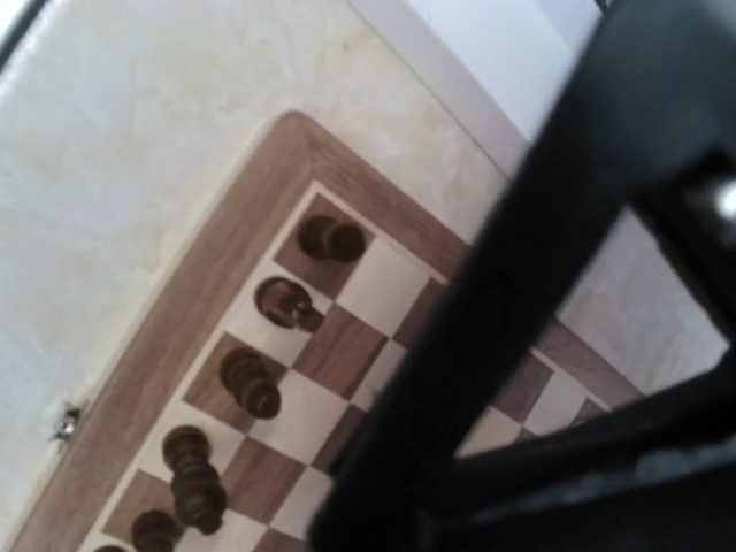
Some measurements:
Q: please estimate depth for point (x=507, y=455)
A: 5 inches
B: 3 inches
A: B
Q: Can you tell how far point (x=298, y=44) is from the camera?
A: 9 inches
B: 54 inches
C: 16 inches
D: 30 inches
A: A
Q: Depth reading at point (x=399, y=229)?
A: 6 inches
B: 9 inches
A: B
